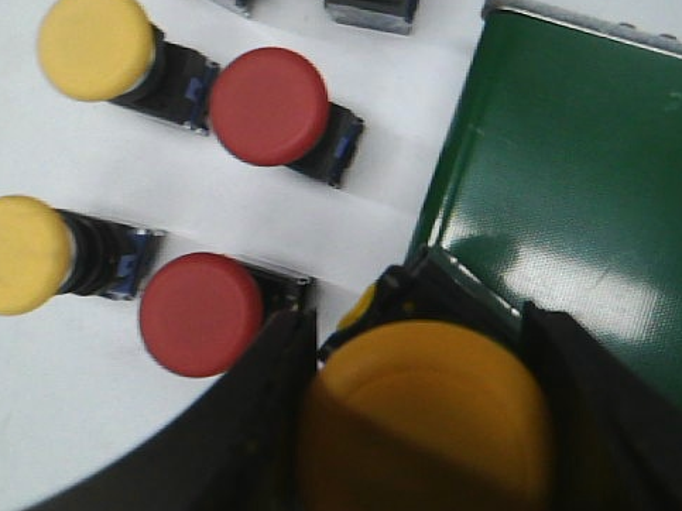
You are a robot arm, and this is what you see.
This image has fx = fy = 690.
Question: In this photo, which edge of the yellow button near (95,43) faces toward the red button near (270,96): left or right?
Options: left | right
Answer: right

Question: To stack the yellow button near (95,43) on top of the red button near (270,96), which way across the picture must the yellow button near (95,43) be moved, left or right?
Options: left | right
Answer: right

